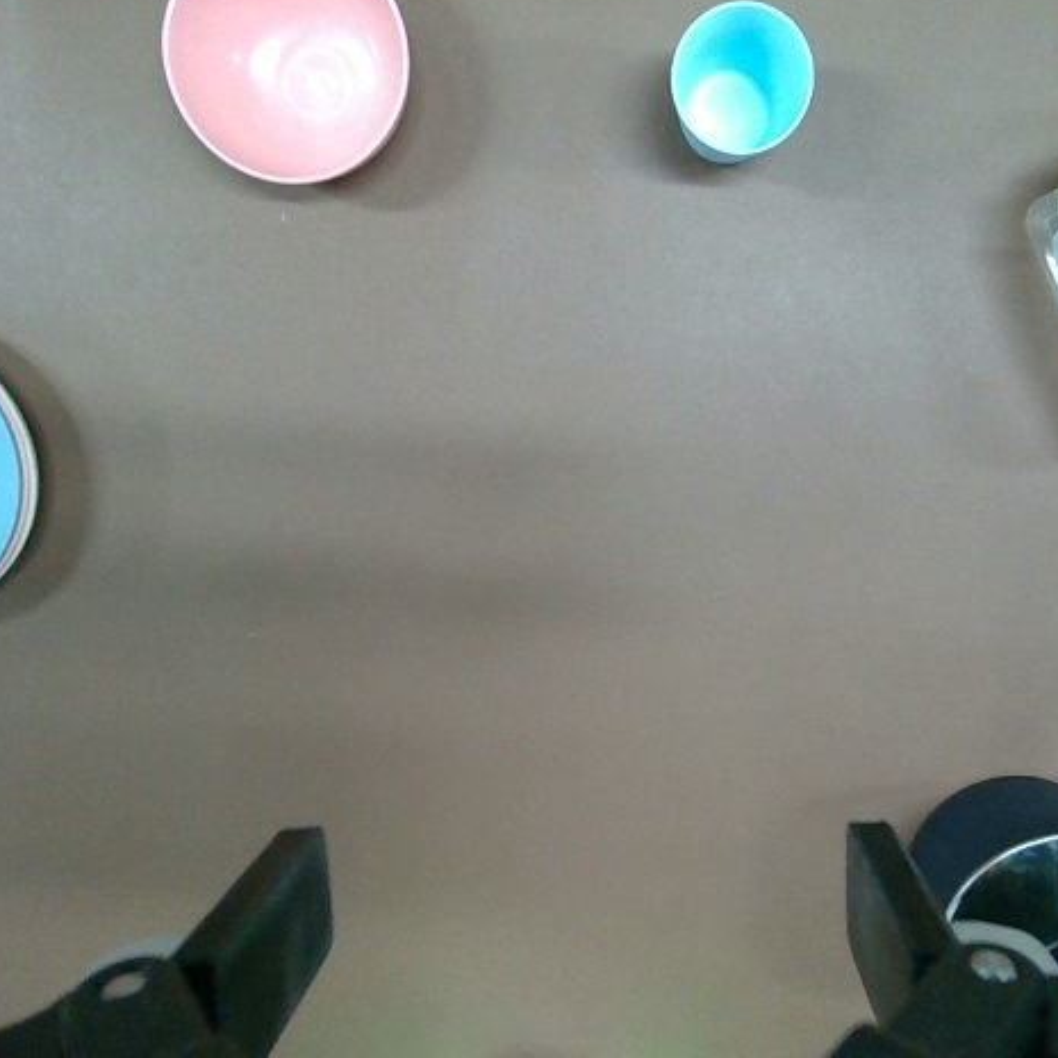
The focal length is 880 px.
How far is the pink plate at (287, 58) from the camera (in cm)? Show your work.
True size ~ 13.7 cm
Opposite edges: (167, 75), (408, 75)
Apparent size = 408 - 167 = 241 px
Depth = focal length * true size / apparent size = 880 * 13.7 / 241 = 50.0 cm
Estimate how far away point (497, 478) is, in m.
0.59
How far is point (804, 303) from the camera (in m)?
0.57
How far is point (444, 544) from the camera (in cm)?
60.0
